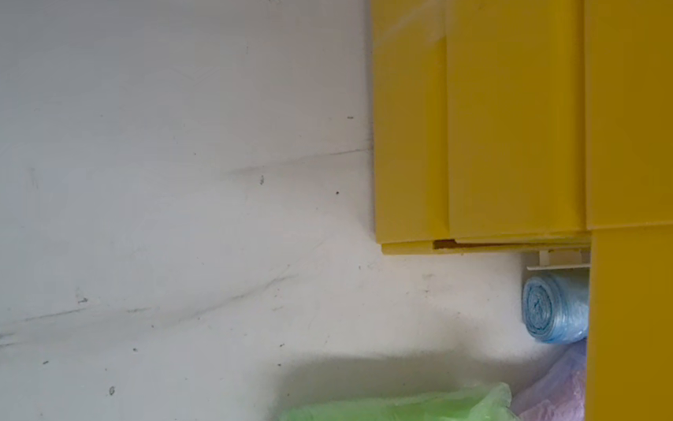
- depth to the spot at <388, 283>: 0.27 metres
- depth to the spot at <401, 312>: 0.27 metres
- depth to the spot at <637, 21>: 0.11 metres
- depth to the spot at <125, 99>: 0.24 metres
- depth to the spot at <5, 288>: 0.23 metres
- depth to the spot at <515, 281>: 0.30 metres
